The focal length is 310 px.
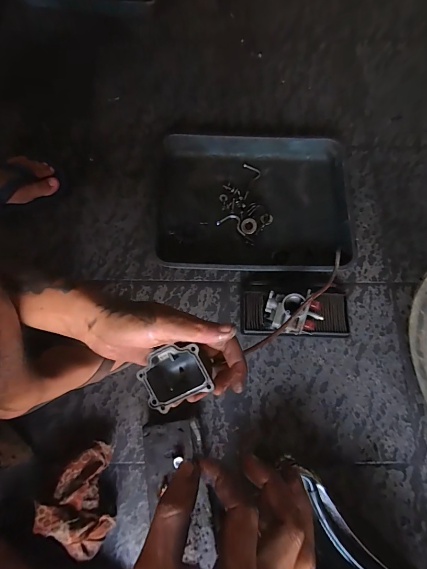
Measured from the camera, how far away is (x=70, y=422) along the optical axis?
49.9 centimetres

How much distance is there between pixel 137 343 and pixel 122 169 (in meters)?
0.481

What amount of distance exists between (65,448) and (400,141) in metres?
0.854

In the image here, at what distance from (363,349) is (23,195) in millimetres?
663

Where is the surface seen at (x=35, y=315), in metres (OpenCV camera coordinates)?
(-0.158, 0.028, 0.275)

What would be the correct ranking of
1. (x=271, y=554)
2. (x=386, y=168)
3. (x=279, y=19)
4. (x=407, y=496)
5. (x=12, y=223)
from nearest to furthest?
(x=271, y=554)
(x=407, y=496)
(x=12, y=223)
(x=386, y=168)
(x=279, y=19)

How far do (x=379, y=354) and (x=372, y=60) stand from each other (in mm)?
656

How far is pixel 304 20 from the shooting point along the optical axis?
0.718m

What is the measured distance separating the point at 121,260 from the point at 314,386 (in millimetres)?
405

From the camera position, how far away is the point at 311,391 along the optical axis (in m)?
0.514

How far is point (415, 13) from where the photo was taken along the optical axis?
2.410ft

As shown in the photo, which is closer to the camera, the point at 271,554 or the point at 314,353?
the point at 271,554

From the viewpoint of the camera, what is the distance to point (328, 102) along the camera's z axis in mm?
679

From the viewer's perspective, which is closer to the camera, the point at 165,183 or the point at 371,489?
the point at 371,489

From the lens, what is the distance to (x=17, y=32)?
72.5cm

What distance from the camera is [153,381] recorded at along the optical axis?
0.290 m

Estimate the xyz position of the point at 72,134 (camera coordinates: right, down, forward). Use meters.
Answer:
(-0.300, -0.321, 0.659)

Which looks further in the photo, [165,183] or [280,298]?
[165,183]

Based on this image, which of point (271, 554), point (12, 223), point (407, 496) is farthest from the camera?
point (12, 223)

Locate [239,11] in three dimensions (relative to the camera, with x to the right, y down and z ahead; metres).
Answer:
(0.058, -0.608, 0.687)

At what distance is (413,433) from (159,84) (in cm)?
83.3

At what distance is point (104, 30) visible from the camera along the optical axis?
707mm

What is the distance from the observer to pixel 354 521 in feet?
1.517
